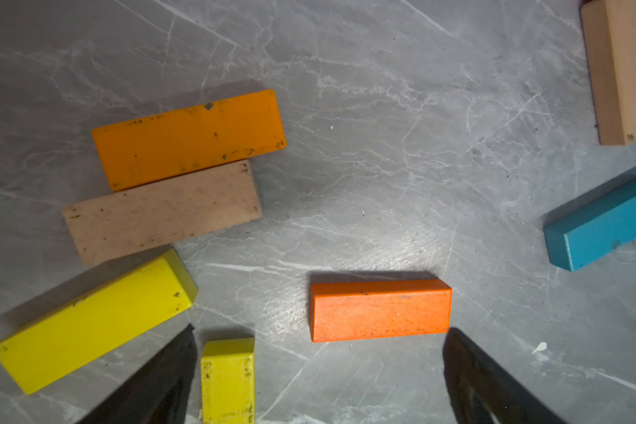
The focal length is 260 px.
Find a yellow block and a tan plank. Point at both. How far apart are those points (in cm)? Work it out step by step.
Yellow block: at (110, 315), depth ≈ 13.1 cm
Tan plank: at (167, 211), depth ≈ 13.0 cm
Offset across the image ≈ 5.7 cm
Depth offset = 13.1 − 13.0 = 0.1 cm
Total distance = √(offset across the image² + depth offset²) = √(5.7² + 0.1²) = 5.7 cm
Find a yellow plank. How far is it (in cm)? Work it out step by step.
Position in the image: (227, 362)
Edge pixels: (202, 386), (254, 385)
Size in the image = √((254 − 202)² + (386 − 385)²) = 52 px
Real size ≈ 2.8 cm
Depth = focal length × real size / size in the image = 260 × 2.8 / 52 = 14.0 cm
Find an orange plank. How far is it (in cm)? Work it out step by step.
Position in the image: (355, 310)
Edge pixels: (310, 313), (450, 307)
Size in the image = √((450 − 310)² + (313 − 307)²) = 140 px
Real size ≈ 8.8 cm
Depth = focal length × real size / size in the image = 260 × 8.8 / 140 = 16.3 cm
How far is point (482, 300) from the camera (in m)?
0.186
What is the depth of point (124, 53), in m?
0.130
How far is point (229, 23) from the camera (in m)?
0.135
